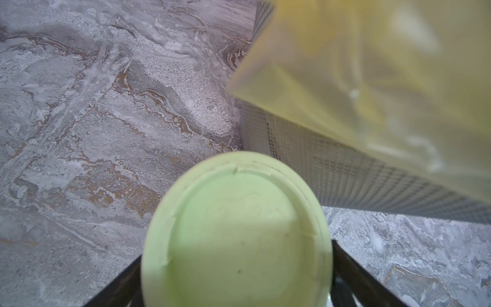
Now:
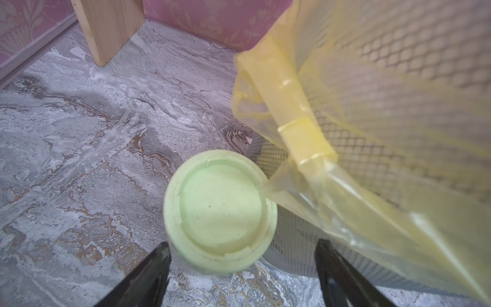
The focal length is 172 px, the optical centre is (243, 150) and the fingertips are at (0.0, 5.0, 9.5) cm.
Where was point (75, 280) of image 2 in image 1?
[93, 220]
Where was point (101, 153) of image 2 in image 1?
[86, 98]
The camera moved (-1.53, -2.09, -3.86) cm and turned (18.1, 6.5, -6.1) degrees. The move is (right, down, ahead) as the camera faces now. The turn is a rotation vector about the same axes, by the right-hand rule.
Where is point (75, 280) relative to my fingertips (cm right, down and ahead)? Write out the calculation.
Same point in image 1: (93, 220)
Lens distortion: small
With the camera's turn undone = (93, 220) rotated by (-18.1, -6.5, 6.1) degrees = (3, 286)
Parallax in x = 3 − 75 = -72 px
Pixels from centre = 3 − 243 = -240 px
Depth = (focal length × move right − pixels from centre × move ahead) / parallax = (172 × (-1.53) − (-240) × (-3.86)) / (-72) = (-263.16 − 926.4) / (-72) = -1189.56 / (-72) = 16.5 cm
Right of the camera ≈ -16.2 cm
Down from the camera ≈ 11.6 cm
Offset = (right, down, depth) − fingertips = (-16.2, 11.6, 16.5) − (0.0, 5.0, 9.5) = (-16.2, 6.6, 7.0) cm
Between the fingers? no
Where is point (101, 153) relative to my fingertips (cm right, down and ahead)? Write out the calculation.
Same point in image 1: (86, 98)
Lens distortion: small
With the camera's turn undone = (86, 98) rotated by (-18.1, -6.5, 6.1) degrees = (62, 133)
Parallax in x = 62 − 101 = -39 px
Pixels from centre = 62 − 243 = -181 px
Depth = (focal length × move right − pixels from centre × move ahead) / parallax = (172 × (-1.53) − (-181) × (-3.86)) / (-39) = (-263.16 − 698.66) / (-39) = -961.82 / (-39) = 24.7 cm
Right of the camera = (x − centre x) × depth / focal length = (101 − 243) × 24.7 / 172 = -20.4 cm
Down from the camera = (y − centre y) × depth / focal length = (153 − 150) × 24.7 / 172 = 0.4 cm
Offset = (right, down, depth) − fingertips = (-20.4, 0.4, 24.7) − (0.0, 5.0, 9.5) = (-20.4, -4.6, 15.2) cm
Between the fingers? no
